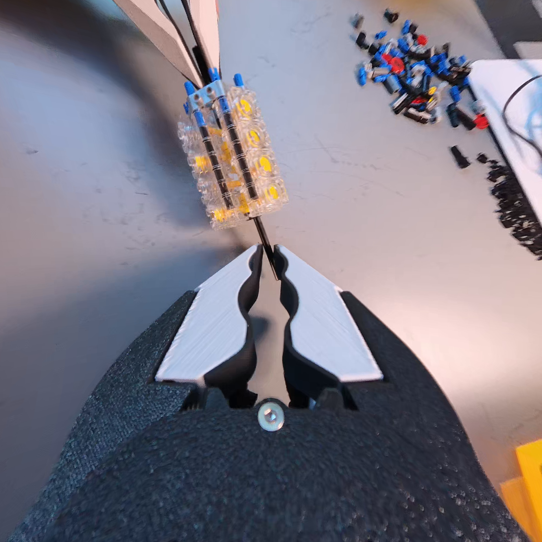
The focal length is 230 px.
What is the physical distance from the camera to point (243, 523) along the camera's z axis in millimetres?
38

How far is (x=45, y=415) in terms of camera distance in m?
0.124

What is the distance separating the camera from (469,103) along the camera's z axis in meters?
0.247

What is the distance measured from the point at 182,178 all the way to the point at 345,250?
0.136 metres

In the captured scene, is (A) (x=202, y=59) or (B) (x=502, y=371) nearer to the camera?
(A) (x=202, y=59)

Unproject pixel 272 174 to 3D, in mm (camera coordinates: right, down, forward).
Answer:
(1, -56, 132)

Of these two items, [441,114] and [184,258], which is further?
[441,114]

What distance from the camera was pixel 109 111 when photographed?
6.74 inches

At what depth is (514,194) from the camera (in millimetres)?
225

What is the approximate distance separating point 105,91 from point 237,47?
121mm

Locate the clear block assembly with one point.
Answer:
[233,155]

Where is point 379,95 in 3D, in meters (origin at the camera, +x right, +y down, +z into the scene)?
(0.107, -0.174, 0.225)

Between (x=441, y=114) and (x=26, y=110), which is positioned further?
(x=441, y=114)

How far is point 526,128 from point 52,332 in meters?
0.461

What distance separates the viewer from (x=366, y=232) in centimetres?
18.8

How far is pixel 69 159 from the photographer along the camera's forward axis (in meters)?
0.158

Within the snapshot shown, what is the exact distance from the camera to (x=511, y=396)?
0.580ft

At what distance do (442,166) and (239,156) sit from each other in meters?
0.207
